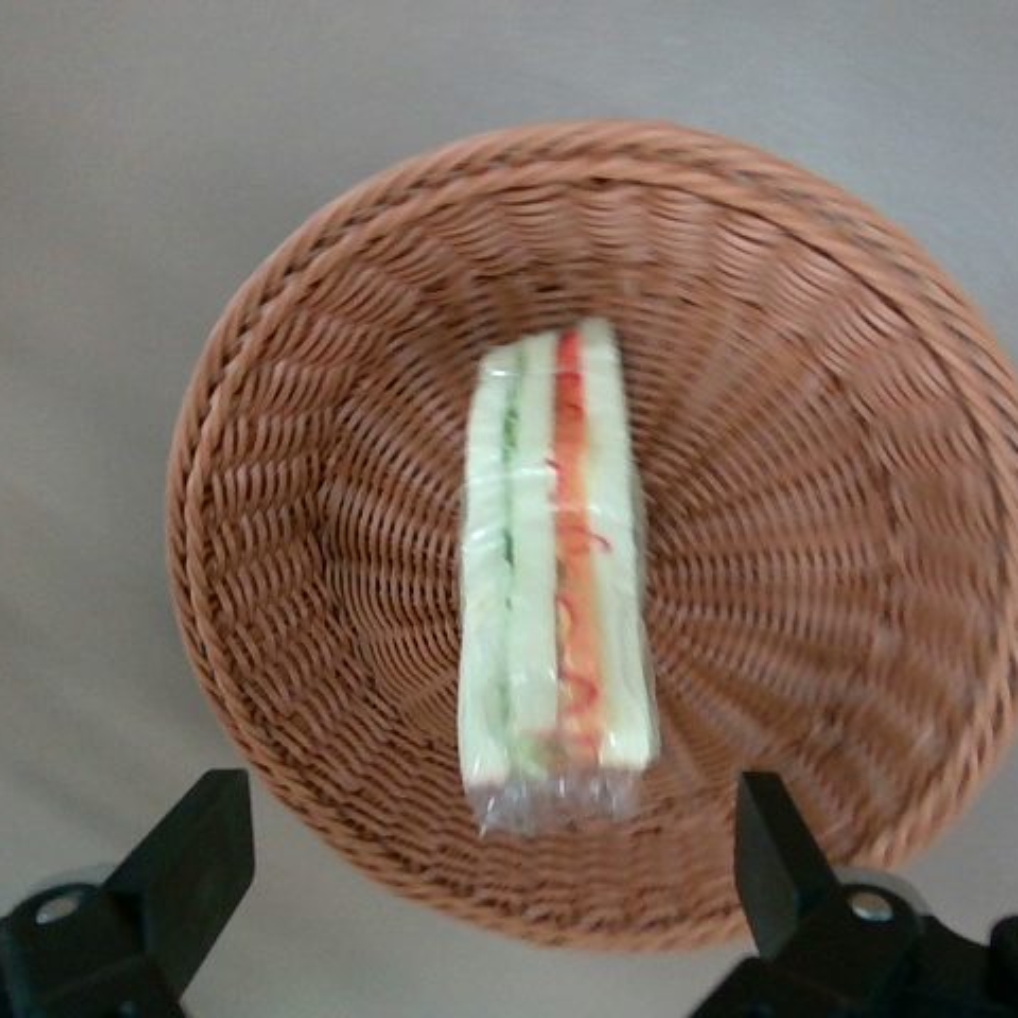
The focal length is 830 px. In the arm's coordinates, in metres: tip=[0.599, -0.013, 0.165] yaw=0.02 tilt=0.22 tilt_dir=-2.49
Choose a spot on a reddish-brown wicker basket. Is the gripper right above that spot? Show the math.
Reddish-brown wicker basket: pixel (849, 603)
Spot straight below the gripper: (546, 668)
Error right in the picture ≈ 0.093 m
Error up in the picture ≈ -0.021 m, ignoring height (the point only appears above the landing spot because of the viewpoint)
Picture right, in the arm's axes = (cos(yaw), sin(yaw)) = (cos(0.02), sin(0.02)) = (1.000, 0.020)
Picture up, in the arm's axes = (-sin(yaw), cos(yaw)) = (-0.020, 1.000)
Move = error right · picture right + error up · picture up = 0.093 · (1.000, 0.020) + (-0.021) · (-0.020, 1.000) = (0.093, -0.019) m
New position = tip + move = (0.599, -0.013) + (0.093, -0.019) = (0.692, -0.032) m
Distance to move = √(0.093² + (-0.019)²) = 0.095 m
Lined up (within 0.02 m)? 0.095 ≥ 0.02, so no
